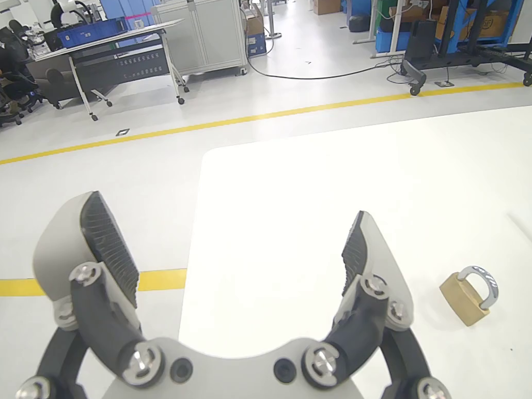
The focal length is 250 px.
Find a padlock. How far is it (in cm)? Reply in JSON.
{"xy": [457, 290], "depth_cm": 23.5}
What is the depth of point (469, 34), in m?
2.013
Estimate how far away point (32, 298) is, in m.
1.228
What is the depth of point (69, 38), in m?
2.356
